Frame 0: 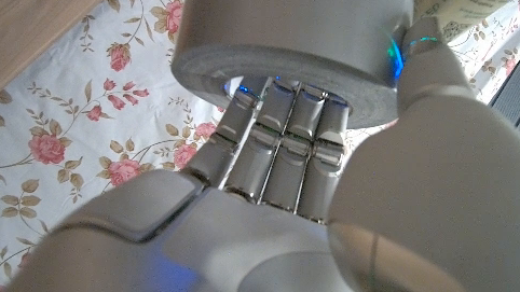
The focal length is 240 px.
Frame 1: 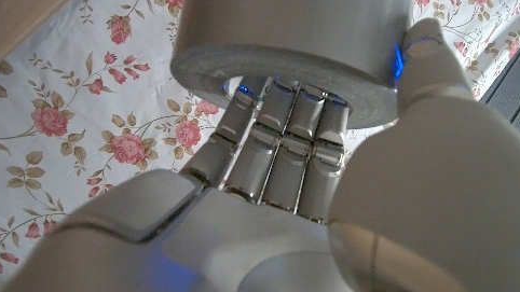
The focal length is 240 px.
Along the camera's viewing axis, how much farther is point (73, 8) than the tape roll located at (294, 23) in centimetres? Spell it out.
thirty-five centimetres
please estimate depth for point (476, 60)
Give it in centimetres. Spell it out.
sixty-six centimetres
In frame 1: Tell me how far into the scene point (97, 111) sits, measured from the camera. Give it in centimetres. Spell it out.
forty-six centimetres
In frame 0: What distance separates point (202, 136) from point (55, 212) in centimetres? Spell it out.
twenty-seven centimetres
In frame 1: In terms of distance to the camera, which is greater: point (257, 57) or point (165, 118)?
point (165, 118)
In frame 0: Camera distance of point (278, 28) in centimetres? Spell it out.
eight centimetres
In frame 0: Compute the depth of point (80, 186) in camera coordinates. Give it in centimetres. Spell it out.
forty-six centimetres
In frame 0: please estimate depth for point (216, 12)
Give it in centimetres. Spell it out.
nine centimetres
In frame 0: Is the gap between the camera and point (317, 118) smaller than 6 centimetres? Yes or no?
no
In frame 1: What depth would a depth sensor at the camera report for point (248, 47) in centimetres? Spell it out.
nine centimetres
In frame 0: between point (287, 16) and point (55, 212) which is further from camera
point (55, 212)
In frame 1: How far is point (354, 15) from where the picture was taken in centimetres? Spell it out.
eight centimetres
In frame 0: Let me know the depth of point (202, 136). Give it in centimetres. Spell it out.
fifty centimetres
